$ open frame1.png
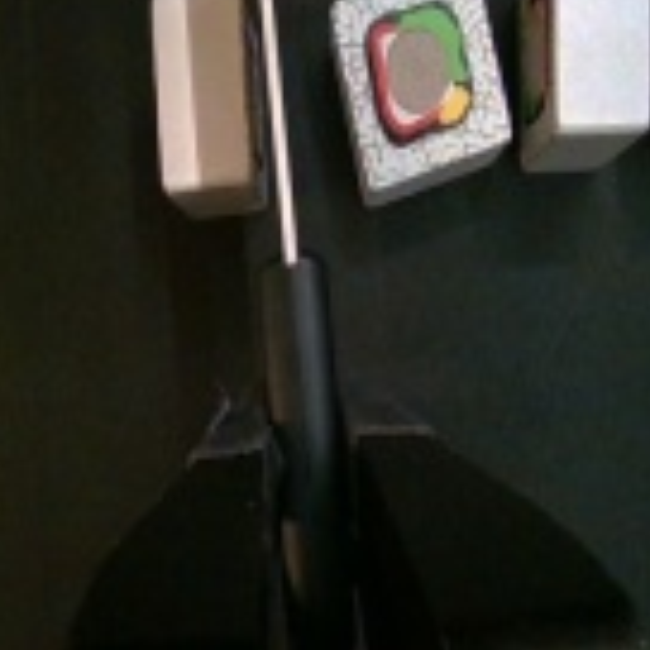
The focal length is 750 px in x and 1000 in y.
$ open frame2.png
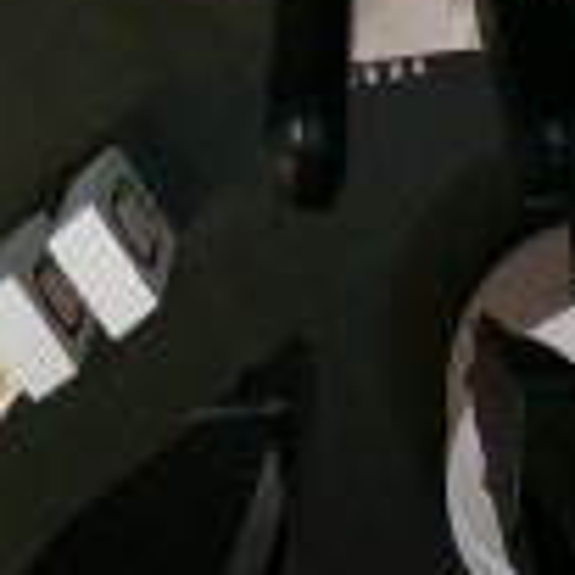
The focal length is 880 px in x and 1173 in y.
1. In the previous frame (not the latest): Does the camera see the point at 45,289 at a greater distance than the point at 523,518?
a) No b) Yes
b
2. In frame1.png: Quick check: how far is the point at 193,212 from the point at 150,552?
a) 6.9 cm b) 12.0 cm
b
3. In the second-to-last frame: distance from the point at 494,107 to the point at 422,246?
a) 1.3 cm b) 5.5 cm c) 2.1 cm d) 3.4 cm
d
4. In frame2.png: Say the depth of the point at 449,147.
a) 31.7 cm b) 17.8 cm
a
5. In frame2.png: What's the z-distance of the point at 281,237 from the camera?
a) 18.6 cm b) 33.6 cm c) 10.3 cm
b
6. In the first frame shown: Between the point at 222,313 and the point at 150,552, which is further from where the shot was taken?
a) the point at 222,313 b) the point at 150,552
a
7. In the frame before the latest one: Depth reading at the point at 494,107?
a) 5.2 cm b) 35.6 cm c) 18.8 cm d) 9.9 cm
c
